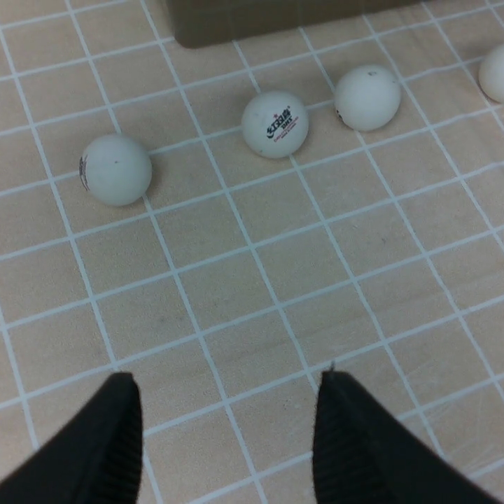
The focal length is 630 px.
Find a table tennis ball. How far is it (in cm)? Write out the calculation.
Location: (117, 165)
Edges: (83, 153), (148, 186)
Size in the image = √((148 - 83)² + (186 - 153)²) = 73 px
Physical size ≈ 3.9 cm
Depth = focal length · physical size / size in the image = 630 · 3.9 / 73 = 33.7 cm
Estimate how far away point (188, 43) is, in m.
0.413
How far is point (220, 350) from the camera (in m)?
0.342
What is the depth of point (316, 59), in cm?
42.7
